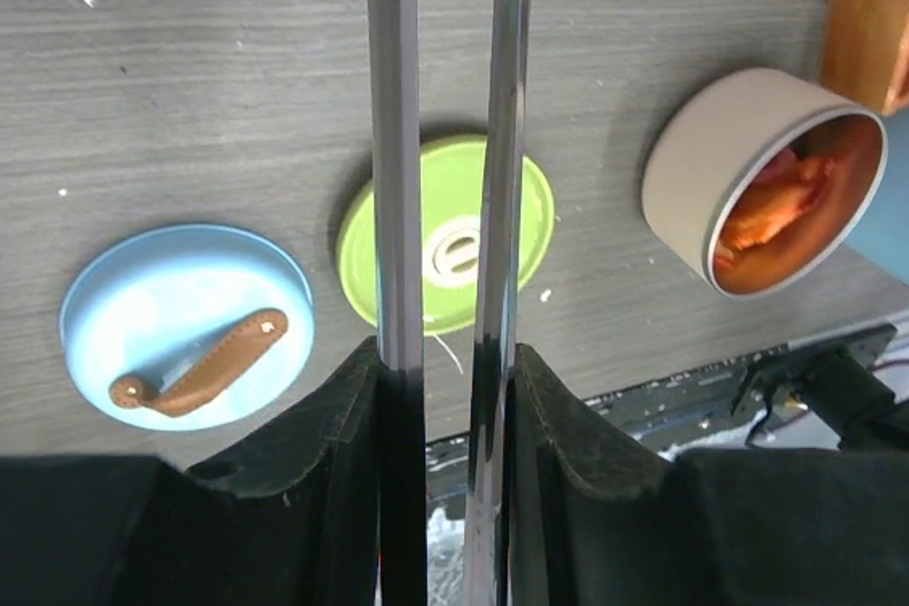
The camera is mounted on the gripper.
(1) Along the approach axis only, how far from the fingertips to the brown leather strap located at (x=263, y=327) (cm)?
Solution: 8.3 centimeters.
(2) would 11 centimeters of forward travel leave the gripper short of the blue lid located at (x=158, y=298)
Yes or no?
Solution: No.
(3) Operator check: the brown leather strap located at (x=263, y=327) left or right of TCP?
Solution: Left.
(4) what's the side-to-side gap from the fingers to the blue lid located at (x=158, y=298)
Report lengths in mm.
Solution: Left by 118 millimeters.
